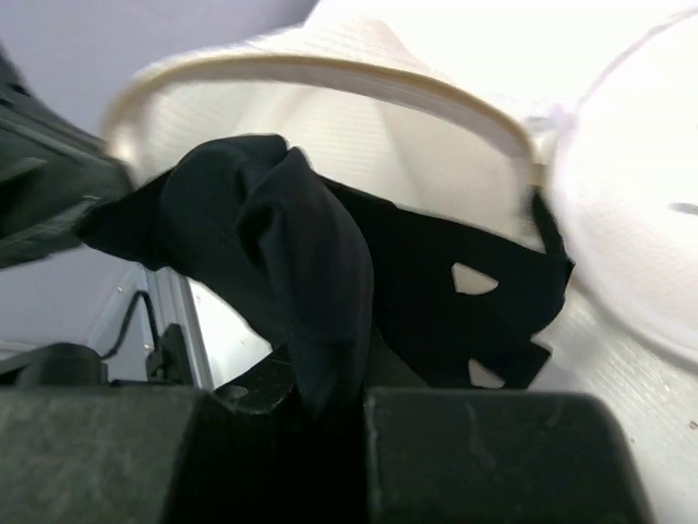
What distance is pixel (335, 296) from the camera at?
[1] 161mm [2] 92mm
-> 2
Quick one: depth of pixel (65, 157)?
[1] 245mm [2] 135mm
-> 2
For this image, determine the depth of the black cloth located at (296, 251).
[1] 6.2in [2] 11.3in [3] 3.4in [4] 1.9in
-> 3
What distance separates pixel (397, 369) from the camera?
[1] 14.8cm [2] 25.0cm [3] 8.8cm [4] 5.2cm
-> 3
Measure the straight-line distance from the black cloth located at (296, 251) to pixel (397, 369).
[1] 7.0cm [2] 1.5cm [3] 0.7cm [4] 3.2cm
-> 4
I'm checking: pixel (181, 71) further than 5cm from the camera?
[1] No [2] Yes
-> 2
